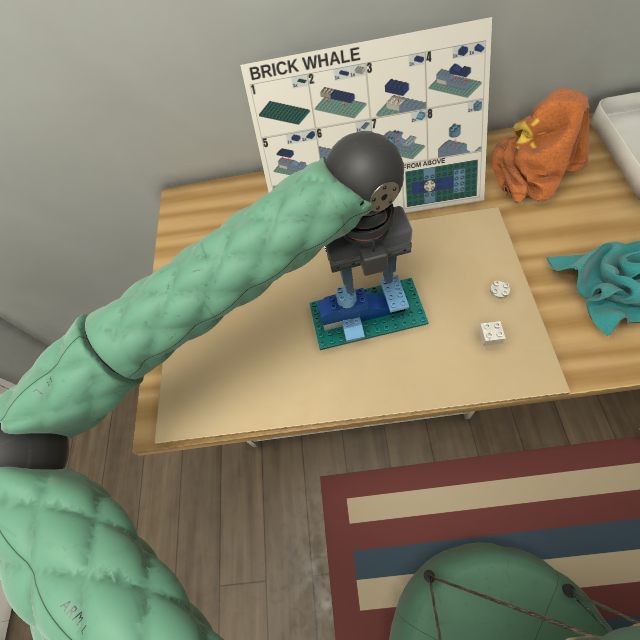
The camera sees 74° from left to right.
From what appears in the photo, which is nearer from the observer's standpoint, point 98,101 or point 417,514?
point 98,101

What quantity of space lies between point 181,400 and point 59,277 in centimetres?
79.5

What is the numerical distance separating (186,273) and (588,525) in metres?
1.350

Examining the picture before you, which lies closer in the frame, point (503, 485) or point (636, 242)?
point (636, 242)

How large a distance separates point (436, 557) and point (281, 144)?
1070 millimetres

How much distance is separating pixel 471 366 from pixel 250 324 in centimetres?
38.7

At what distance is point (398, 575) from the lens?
47.47 inches

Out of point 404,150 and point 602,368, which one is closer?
point 602,368

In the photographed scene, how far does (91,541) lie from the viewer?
0.375 m

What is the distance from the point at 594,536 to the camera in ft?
3.900

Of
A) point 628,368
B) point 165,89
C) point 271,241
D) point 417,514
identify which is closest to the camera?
point 271,241

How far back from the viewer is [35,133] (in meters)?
0.838

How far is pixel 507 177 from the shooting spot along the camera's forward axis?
2.746 ft

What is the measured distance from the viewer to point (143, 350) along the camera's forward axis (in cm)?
44.0

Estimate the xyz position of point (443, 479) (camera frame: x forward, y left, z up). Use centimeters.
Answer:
(130.8, -38.4, -49.6)

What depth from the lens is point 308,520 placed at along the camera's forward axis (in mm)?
1306

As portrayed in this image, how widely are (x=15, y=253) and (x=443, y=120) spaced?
3.687ft

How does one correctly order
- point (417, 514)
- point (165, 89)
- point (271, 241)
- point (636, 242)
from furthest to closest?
point (417, 514) → point (165, 89) → point (636, 242) → point (271, 241)

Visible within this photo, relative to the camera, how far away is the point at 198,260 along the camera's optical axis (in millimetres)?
430

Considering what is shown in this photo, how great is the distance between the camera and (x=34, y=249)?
1.127 m

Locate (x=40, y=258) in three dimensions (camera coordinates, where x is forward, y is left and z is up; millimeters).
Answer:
(1161, 772, 170)

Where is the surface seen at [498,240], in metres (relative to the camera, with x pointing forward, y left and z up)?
(0.783, -0.333, 0.148)

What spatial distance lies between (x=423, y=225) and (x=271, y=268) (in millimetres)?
478
